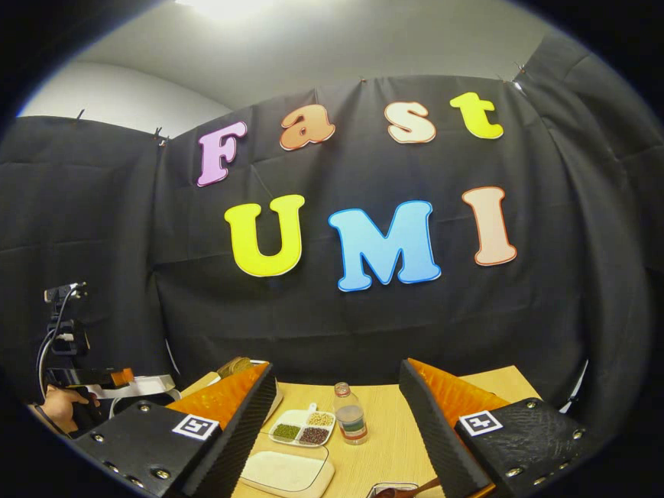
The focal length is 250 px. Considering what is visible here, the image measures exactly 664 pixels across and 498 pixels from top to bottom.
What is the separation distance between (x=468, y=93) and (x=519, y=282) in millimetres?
977

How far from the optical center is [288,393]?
0.676m

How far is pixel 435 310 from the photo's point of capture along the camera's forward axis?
29.44 inches

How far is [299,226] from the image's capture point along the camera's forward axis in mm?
889

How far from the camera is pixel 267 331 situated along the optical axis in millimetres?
875

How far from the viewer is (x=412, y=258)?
2.583ft

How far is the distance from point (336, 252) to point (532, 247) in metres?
0.722

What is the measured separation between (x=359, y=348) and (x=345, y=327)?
0.102 meters

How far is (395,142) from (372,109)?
23.7 centimetres

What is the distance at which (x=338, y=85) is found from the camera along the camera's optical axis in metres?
0.979

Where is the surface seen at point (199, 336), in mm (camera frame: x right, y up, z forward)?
(-591, -429, 912)

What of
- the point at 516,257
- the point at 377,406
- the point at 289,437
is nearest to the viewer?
the point at 289,437

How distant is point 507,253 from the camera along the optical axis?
27.44 inches

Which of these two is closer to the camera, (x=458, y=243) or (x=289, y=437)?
(x=289, y=437)

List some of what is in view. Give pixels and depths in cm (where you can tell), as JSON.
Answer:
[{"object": "wooden table", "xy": [380, 455]}, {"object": "small bottle", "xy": [349, 413], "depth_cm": 39.4}]

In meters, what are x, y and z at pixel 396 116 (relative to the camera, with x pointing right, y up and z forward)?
(0.264, 0.637, 0.875)

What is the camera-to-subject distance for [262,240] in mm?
917
